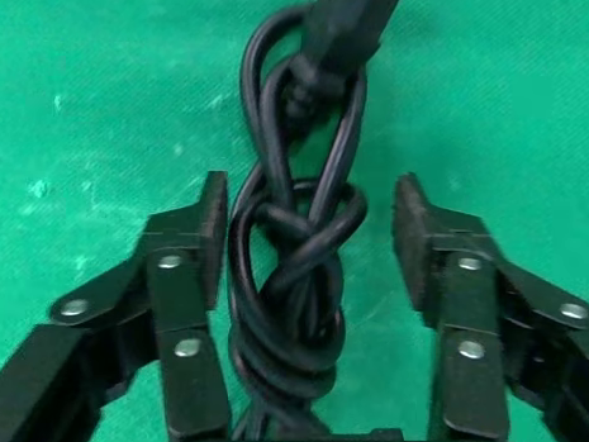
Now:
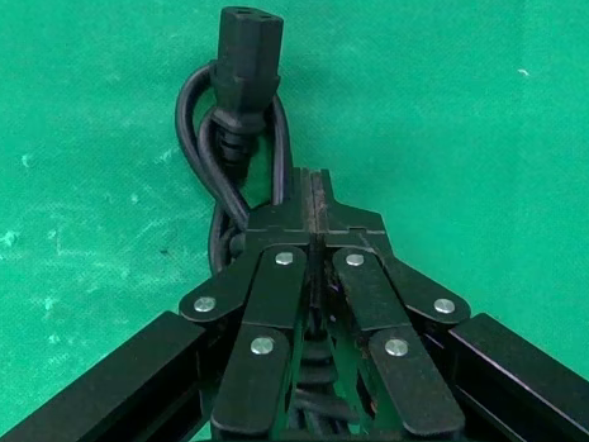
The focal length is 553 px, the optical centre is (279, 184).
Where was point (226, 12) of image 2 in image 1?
moved
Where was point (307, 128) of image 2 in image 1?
[378, 75]
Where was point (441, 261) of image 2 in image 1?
[524, 234]
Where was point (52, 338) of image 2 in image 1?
hidden
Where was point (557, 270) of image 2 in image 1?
out of view
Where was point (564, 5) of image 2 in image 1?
out of view
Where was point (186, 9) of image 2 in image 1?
out of view
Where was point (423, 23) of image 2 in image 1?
out of view
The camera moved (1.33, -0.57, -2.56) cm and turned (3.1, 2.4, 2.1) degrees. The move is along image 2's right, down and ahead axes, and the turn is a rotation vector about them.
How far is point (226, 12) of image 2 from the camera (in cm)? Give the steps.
In image 1: it moved, so can't triangulate
Depth ≈ 17.2 cm
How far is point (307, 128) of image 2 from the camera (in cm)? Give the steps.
In image 1: (378, 75)
Lens distortion: small
Corrected for the turn = (378, 75) rotated by (-3.1, -2.4, -2.1) degrees = (350, 103)
Parallax in x = 350 − 307 = 43 px
Pixels from centre = 350 − 279 = 71 px
Depth = (focal length × move right − pixels from centre × move ahead) / parallax = (553 × 1.33 − 71 × (-2.56)) / 43 = (735.49 − (-181.76)) / 43 = 917.25 / 43 = 21.3 cm
